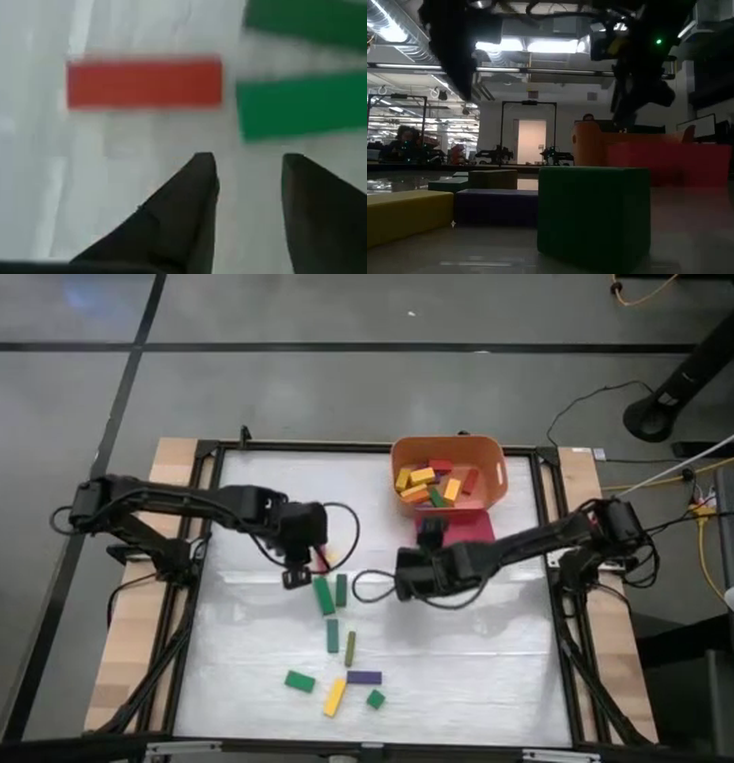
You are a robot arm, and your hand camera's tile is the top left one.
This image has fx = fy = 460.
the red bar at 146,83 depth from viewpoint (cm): 23
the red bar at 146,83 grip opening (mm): 26
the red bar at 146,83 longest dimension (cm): 8
